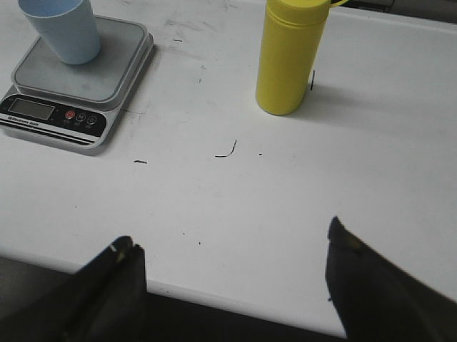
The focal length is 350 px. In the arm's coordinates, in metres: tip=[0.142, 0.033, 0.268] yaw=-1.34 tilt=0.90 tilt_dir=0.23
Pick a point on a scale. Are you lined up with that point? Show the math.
Scale: at (61, 105)
Going straight down, the gripper lands at: (238, 336)
Error right in the image ≈ -0.214 m
Error up in the image ≈ 0.261 m
Image right, in the arm's axes = (cos(yaw), sin(yaw)) = (cos(-1.34), sin(-1.34)) = (0.229, -0.973)
Image up, in the arm's axes = (-sin(yaw), cos(yaw)) = (0.973, 0.229)
Move = error right * image right + error up * image up = -0.214 * (0.229, -0.973) + 0.261 * (0.973, 0.229) = (0.205, 0.268) m
New position = tip + move = (0.142, 0.033) + (0.205, 0.268) = (0.347, 0.301) m
Distance to move = sqrt(0.205^2 + 0.268^2) = 0.337 m
Lined up (within 0.02 m)? 0.337 >= 0.02, so no
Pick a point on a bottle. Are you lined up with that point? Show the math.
Bottle: at (294, 24)
Going straight down, the gripper lands at: (238, 336)
Error right in the image ≈ 0.062 m
Error up in the image ≈ 0.257 m
Image right, in the arm's axes = (cos(yaw), sin(yaw)) = (cos(-1.34), sin(-1.34)) = (0.229, -0.973)
Image up, in the arm's axes = (-sin(yaw), cos(yaw)) = (0.973, 0.229)
Move = error right * image right + error up * image up = 0.062 * (0.229, -0.973) + 0.257 * (0.973, 0.229) = (0.264, -0.001) m
New position = tip + move = (0.142, 0.033) + (0.264, -0.001) = (0.406, 0.032) m
Distance to move = sqrt(0.264^2 + (-0.001)^2) = 0.264 m
Lined up (within 0.02 m)? 0.264 >= 0.02, so no
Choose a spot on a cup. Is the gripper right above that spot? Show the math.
Cup: at (64, 23)
Going straight down, the gripper lands at: (238, 336)
Error right in the image ≈ -0.180 m
Error up in the image ≈ 0.300 m
Image right, in the arm's axes = (cos(yaw), sin(yaw)) = (cos(-1.34), sin(-1.34)) = (0.229, -0.973)
Image up, in the arm's axes = (-sin(yaw), cos(yaw)) = (0.973, 0.229)
Move = error right * image right + error up * image up = -0.180 * (0.229, -0.973) + 0.300 * (0.973, 0.229) = (0.251, 0.244) m
New position = tip + move = (0.142, 0.033) + (0.251, 0.244) = (0.393, 0.277) m
Distance to move = sqrt(0.251^2 + 0.244^2) = 0.350 m
Lined up (within 0.02 m)? 0.350 >= 0.02, so no
